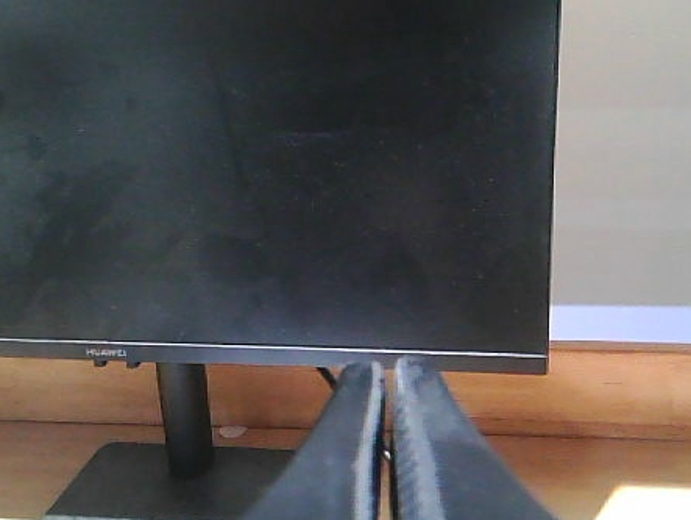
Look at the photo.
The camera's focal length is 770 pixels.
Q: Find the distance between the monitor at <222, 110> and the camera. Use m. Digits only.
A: 0.431
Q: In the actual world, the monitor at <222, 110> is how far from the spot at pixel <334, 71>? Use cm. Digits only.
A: 6.8
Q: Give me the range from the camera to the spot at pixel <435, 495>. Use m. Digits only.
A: 0.081
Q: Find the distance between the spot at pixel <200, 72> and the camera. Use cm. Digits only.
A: 42.7
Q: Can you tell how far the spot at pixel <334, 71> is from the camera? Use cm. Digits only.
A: 41.4
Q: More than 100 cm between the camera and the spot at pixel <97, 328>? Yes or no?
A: No.
